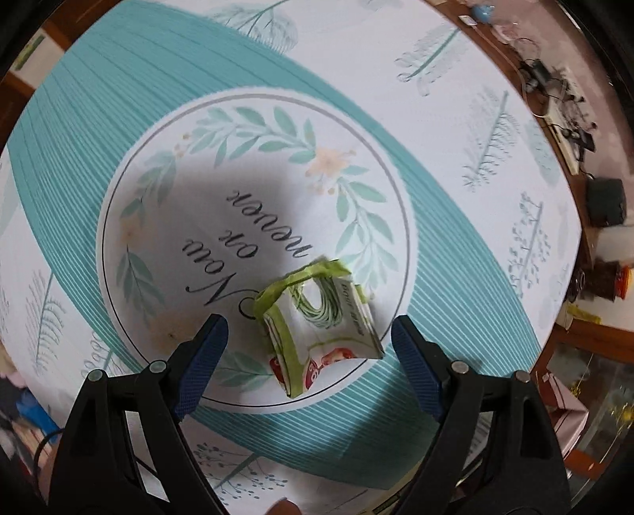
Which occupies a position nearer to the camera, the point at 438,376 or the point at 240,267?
the point at 438,376

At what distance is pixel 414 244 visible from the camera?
14.4 cm

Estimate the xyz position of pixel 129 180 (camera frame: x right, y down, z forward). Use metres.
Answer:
(-0.112, -0.043, 0.116)

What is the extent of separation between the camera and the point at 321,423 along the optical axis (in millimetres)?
140

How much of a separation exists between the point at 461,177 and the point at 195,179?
177 millimetres

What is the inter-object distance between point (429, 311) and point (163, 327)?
0.171 meters

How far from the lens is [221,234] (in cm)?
12.6

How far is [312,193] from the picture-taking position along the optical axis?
0.133 meters

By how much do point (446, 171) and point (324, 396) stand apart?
6.83 inches

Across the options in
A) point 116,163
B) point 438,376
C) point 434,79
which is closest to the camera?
point 438,376

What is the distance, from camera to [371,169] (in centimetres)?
13.8

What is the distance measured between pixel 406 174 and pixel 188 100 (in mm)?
148

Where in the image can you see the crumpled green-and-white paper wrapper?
[321, 329]

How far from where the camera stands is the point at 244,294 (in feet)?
0.424

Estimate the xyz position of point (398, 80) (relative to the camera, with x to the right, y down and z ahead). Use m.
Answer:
(0.065, -0.127, 0.141)

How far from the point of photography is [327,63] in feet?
0.435

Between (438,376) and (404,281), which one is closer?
(438,376)

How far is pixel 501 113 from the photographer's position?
0.525 ft
